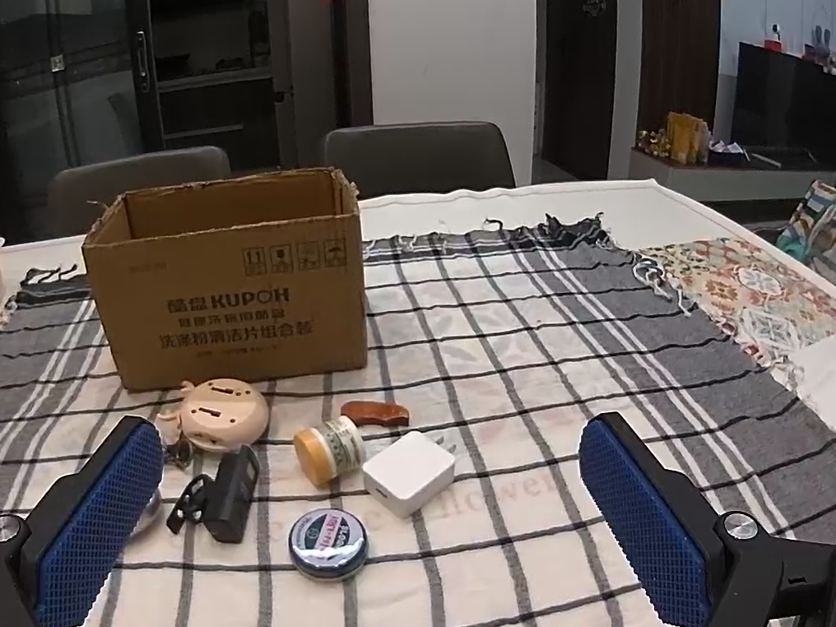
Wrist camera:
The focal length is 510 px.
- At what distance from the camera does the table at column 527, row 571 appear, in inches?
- 10.5 in
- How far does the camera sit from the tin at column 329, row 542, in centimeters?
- 27.9 cm
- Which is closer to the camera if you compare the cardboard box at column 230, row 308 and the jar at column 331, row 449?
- the jar
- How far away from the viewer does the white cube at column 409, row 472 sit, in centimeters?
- 32.4 cm
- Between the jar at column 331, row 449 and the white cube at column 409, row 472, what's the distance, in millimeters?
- 55 mm
